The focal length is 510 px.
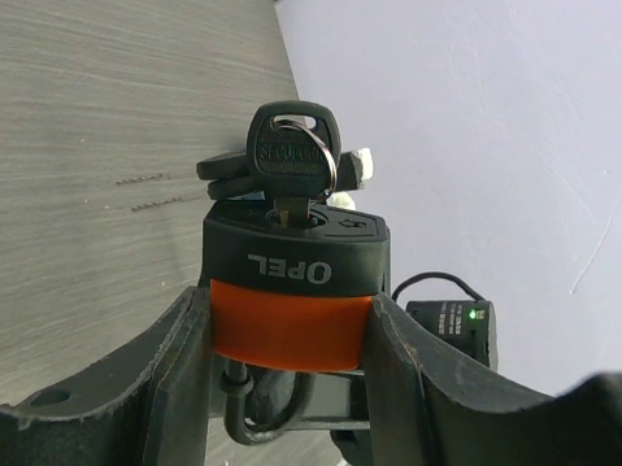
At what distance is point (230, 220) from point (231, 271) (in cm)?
1.3

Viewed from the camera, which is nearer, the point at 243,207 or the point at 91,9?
the point at 243,207

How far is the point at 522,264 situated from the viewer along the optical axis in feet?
2.40

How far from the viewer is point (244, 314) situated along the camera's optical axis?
0.416 ft

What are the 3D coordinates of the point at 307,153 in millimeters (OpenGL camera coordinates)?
(-1, 18, -120)

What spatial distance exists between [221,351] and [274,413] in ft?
0.15

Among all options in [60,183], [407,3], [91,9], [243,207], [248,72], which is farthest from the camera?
[407,3]

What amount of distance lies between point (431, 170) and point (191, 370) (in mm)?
718

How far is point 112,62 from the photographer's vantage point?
1.669 ft

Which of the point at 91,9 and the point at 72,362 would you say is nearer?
the point at 72,362

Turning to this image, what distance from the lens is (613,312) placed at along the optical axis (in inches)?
26.92

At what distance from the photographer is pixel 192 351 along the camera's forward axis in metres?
0.10

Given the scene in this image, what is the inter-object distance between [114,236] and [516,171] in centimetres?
54.4

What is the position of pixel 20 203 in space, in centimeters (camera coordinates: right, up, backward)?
(-22.9, 2.3, -39.4)

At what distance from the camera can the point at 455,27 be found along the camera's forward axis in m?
0.74

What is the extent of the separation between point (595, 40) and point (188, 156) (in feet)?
1.76

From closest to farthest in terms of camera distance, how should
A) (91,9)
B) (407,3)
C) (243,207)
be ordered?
(243,207), (91,9), (407,3)

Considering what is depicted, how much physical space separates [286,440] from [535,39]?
61.5 centimetres

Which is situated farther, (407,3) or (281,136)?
(407,3)

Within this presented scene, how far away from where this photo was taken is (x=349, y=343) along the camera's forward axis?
13.0 centimetres

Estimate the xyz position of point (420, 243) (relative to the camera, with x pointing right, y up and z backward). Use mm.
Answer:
(170, -16, -801)

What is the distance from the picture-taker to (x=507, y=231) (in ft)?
2.42

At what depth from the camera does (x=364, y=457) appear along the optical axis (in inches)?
14.23
